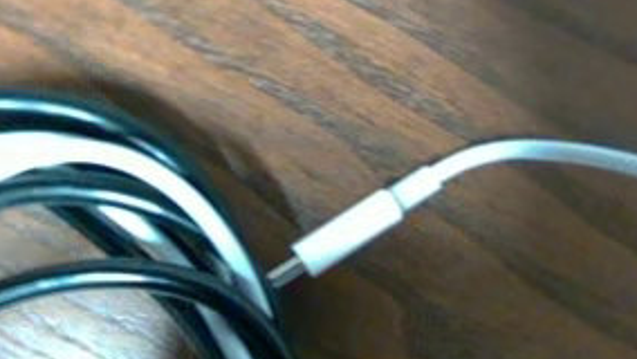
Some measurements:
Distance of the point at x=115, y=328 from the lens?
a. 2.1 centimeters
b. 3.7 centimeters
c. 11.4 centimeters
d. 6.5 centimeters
c
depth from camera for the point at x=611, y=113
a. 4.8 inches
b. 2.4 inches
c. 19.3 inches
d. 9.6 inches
a
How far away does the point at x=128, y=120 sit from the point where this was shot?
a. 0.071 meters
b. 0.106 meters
b
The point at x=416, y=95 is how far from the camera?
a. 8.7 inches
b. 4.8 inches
b
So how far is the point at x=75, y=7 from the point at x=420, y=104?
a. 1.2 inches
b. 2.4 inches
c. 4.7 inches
b
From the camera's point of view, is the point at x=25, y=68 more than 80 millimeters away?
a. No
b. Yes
b
